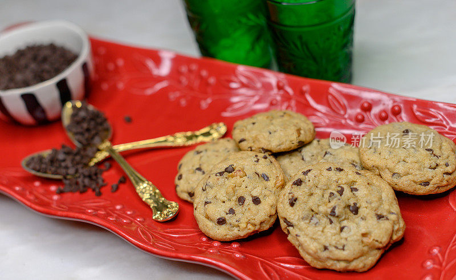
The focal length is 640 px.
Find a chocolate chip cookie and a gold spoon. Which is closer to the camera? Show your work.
Chocolate chip cookie: pixel (340, 216), depth ≈ 34.1 cm
Gold spoon: pixel (149, 143), depth ≈ 44.4 cm
Depths: 34.1 < 44.4
Closer to the camera: chocolate chip cookie
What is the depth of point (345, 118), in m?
0.420
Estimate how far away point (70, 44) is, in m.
0.522
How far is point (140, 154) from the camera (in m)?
0.447
